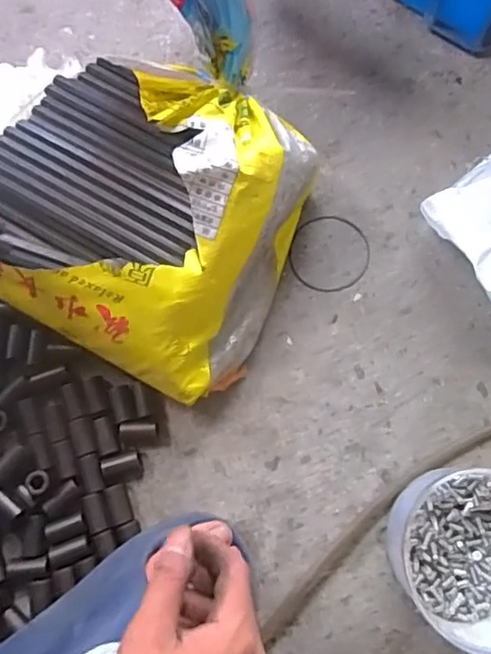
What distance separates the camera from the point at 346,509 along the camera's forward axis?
0.497 m

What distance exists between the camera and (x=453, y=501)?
1.550 ft

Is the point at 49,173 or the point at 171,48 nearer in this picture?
the point at 49,173

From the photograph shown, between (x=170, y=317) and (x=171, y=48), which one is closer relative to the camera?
(x=170, y=317)

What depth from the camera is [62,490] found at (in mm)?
502

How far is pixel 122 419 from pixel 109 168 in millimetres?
206

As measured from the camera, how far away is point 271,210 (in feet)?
1.493

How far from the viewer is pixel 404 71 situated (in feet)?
1.880

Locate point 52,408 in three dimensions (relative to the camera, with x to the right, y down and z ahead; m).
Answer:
(-0.158, 0.066, 0.513)

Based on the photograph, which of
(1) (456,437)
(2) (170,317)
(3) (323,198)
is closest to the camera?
(2) (170,317)

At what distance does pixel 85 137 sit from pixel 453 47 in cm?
38.2

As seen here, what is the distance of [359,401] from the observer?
1.678ft

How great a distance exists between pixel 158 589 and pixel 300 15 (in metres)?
0.542

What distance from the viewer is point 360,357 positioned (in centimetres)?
51.8

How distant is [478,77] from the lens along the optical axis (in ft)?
1.863

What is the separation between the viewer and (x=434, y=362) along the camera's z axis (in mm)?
515

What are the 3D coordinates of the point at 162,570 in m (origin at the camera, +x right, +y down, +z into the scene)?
(-0.047, 0.140, 0.363)

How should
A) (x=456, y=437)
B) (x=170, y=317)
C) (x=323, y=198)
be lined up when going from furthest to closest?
1. (x=323, y=198)
2. (x=456, y=437)
3. (x=170, y=317)

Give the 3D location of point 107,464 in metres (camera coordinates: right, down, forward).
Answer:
(-0.110, 0.109, 0.500)

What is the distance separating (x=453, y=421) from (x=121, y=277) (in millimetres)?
302

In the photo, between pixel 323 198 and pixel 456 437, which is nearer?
pixel 456 437

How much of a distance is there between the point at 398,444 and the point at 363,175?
253mm

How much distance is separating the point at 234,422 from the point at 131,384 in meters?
0.093
